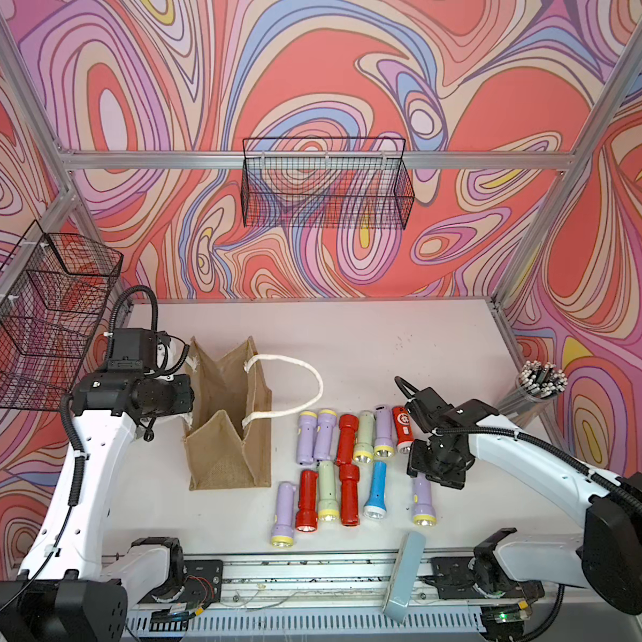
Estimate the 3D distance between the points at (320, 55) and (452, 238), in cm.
58.6
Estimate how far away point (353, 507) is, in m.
0.817
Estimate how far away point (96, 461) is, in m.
0.442
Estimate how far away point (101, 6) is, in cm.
71.5
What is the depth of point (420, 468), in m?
0.750
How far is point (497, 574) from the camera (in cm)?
64.6
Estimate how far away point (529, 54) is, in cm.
77.3
